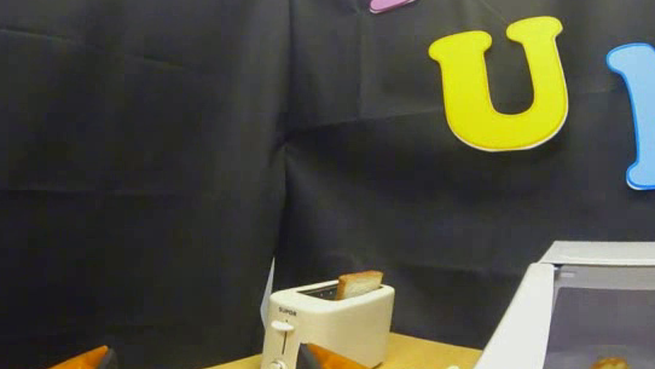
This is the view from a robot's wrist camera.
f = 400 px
The camera sees the white toaster @ 326,329 at a depth of 0.495 m.
The image puts the point at 457,260 at a depth of 0.768 m.
The camera is separated from the point at 295,39 by 1.168 m.
As the crow flies, the white toaster @ 326,329 to the point at 457,260 is 0.383 m.
